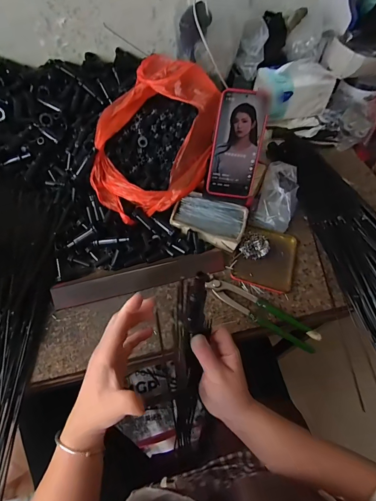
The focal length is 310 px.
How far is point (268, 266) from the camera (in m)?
0.54
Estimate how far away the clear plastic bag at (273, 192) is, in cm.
57.8
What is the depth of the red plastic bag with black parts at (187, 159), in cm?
56.1
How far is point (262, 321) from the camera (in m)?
0.49
